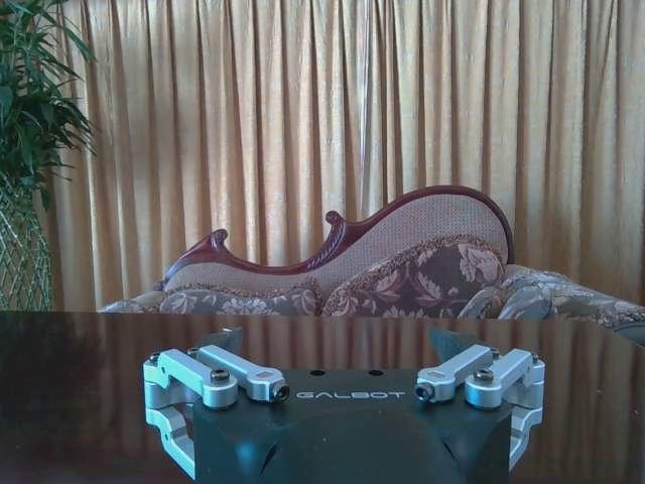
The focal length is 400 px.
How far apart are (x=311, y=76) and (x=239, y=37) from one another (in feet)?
1.655

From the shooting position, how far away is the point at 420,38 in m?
2.266

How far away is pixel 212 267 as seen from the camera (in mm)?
1898

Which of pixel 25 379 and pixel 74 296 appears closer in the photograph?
pixel 25 379

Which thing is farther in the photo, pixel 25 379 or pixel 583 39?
pixel 583 39

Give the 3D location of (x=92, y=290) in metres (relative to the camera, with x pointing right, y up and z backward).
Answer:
(-1.502, -0.307, -2.600)

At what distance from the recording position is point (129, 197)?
2527 millimetres

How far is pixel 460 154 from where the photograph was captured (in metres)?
2.312

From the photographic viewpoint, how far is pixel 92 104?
97.97 inches

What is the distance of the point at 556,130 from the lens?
7.346 ft

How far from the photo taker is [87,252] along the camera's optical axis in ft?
8.480

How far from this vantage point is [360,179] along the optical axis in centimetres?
234.5

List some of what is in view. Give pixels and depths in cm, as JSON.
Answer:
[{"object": "tabletop", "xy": [92, 383], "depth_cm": 45.7}]

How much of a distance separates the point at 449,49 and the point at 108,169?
7.305ft

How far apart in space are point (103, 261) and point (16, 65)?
3.914ft

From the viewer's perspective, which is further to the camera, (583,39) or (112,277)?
(112,277)

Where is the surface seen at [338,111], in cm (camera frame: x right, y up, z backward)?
(11.7, 78.2, -230.9)

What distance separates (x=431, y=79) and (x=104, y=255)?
2.327 meters
